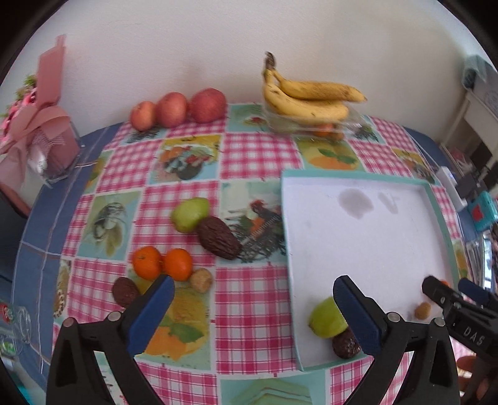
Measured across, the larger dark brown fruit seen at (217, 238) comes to 3.4cm.
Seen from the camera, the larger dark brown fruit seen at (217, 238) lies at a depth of 20.0cm.
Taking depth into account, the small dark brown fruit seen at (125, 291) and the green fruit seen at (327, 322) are 21.1cm apart.
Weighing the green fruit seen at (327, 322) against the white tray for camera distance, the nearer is the green fruit.
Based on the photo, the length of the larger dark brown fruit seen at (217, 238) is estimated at 5.6cm.
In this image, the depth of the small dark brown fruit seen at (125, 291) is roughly 16.7cm.
